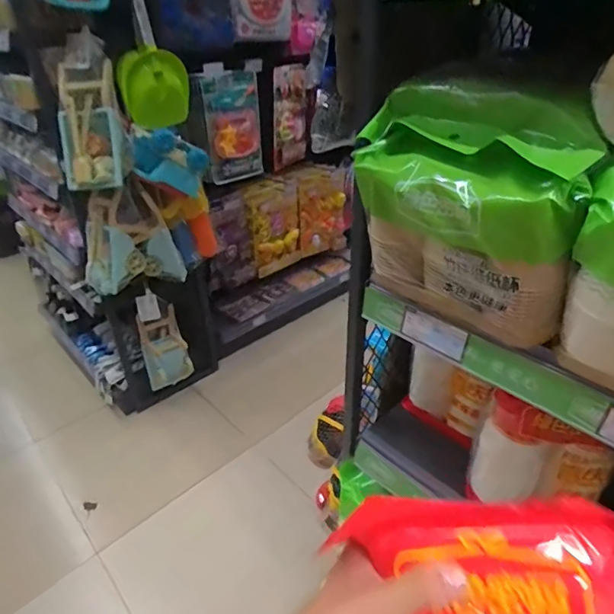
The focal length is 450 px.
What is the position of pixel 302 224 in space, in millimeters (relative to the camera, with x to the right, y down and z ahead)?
(-24, -398, 2174)

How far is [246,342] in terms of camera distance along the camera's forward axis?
2.067m

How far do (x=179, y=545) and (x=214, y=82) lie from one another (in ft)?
5.125

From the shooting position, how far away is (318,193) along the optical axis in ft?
6.885

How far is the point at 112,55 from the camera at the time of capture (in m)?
1.225

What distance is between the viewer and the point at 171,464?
1.650 meters

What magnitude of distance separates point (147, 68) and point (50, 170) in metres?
0.432

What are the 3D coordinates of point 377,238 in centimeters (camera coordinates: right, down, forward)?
(7.9, -7.6, 50.3)

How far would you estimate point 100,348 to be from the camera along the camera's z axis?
178.4 cm

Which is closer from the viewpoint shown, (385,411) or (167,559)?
(385,411)

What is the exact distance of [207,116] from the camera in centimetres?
167.0

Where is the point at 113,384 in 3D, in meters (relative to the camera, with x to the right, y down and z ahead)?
(-0.727, 0.291, 1.699)

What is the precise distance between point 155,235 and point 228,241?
0.598m

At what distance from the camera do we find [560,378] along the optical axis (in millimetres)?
406

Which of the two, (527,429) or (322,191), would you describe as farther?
(322,191)

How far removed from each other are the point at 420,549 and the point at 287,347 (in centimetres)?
187.1

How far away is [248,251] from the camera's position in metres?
2.057

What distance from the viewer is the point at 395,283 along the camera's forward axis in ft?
1.716

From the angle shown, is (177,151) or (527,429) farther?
(177,151)

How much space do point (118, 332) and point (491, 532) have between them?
1693 millimetres

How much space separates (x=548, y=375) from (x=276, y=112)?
1.744 metres

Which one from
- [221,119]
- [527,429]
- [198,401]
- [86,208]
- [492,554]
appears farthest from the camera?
[198,401]

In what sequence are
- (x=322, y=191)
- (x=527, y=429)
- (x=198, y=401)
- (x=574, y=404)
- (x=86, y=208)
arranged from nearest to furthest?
(x=574, y=404) → (x=527, y=429) → (x=86, y=208) → (x=198, y=401) → (x=322, y=191)
